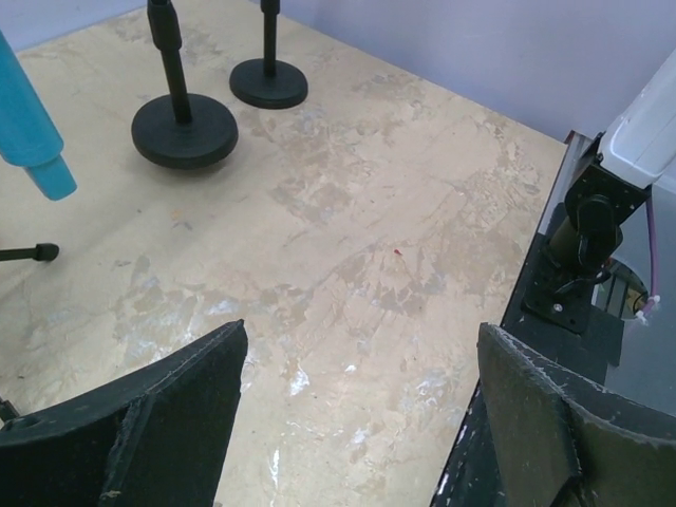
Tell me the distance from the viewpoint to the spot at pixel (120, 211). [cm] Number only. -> 49.2
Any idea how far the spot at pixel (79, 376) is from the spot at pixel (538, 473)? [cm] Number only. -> 38.4
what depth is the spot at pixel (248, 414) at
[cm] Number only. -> 37.4
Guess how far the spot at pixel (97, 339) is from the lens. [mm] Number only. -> 401
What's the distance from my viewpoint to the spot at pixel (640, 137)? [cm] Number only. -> 36.2
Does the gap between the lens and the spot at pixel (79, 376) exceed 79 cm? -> no
